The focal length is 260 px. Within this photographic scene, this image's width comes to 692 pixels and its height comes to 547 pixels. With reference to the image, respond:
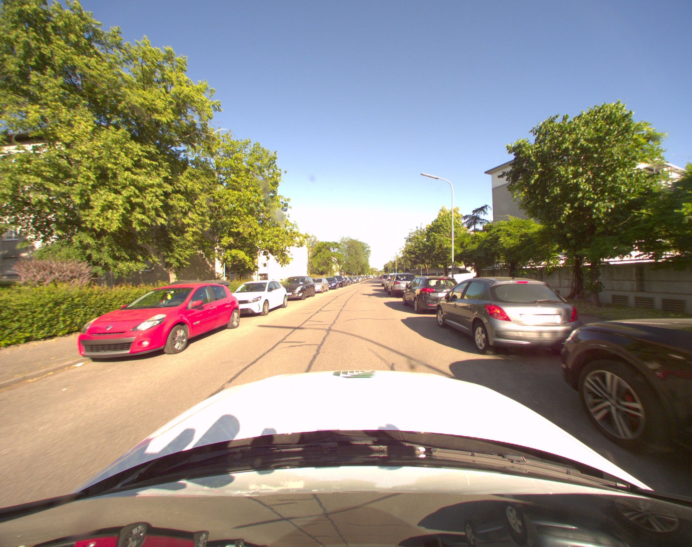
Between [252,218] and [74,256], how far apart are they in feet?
51.8

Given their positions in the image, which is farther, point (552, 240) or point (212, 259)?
point (212, 259)

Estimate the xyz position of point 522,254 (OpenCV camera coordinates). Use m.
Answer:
(9.40, -0.92, 14.21)

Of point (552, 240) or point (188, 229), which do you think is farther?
point (188, 229)

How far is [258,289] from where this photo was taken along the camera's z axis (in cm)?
1129

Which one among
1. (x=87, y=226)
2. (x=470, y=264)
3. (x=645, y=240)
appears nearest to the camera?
(x=645, y=240)

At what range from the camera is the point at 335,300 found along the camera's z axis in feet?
52.4

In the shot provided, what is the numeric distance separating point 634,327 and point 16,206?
1869cm

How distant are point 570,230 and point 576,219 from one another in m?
1.32

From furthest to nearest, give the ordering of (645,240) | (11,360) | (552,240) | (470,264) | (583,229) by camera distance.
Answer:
1. (470,264)
2. (552,240)
3. (583,229)
4. (645,240)
5. (11,360)

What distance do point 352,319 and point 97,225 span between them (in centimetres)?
1230

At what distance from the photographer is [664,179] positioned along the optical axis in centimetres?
865

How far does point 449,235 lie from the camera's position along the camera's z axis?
2493 centimetres

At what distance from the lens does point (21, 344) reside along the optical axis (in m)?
6.30

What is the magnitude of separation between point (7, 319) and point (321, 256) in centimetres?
5983

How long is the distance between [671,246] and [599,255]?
6.47ft

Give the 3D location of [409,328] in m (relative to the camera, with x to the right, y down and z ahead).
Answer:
(1.71, 1.61, 7.49)

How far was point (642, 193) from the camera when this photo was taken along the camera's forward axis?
827cm

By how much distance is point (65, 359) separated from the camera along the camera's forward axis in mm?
5306

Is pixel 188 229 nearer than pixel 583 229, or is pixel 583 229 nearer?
pixel 583 229

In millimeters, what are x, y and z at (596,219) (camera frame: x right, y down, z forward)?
(8216, -1714, 8660)

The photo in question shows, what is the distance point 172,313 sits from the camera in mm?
5568

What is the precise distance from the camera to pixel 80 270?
40.4 ft
